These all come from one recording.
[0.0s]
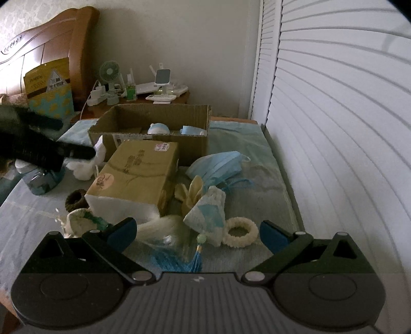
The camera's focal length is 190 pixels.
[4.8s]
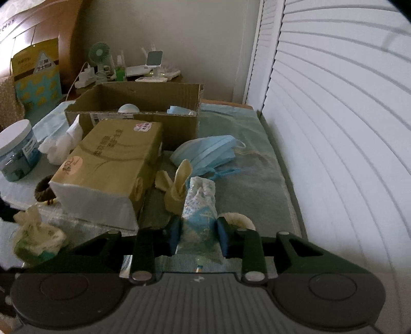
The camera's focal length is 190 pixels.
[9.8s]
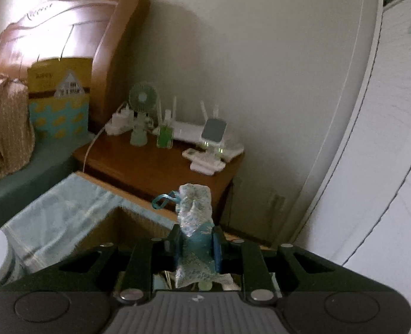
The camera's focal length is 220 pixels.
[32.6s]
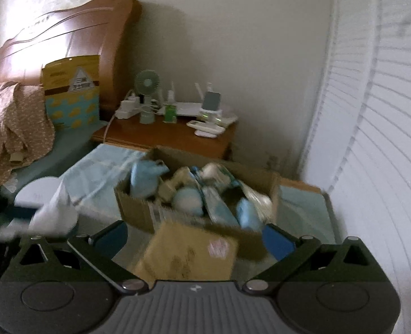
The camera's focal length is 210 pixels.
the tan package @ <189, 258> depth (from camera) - 0.203 meters
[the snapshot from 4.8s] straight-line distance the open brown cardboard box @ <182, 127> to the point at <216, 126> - 0.112 meters
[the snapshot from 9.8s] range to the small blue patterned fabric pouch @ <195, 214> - 0.137 meters
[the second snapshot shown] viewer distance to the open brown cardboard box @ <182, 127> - 0.263 meters
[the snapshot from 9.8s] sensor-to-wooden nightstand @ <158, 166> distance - 0.640 meters
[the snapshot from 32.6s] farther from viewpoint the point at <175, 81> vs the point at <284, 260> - the point at <175, 81>
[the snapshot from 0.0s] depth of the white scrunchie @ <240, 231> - 0.236 meters
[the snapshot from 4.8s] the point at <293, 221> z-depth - 0.214 meters
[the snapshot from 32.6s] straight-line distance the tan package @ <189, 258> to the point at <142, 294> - 0.163 meters
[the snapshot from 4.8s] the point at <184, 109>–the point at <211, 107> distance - 0.130 meters
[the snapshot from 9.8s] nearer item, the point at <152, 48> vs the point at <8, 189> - the point at <8, 189>
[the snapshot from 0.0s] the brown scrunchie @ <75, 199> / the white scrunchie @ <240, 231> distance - 0.255 meters
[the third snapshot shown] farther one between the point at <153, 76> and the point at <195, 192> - the point at <153, 76>
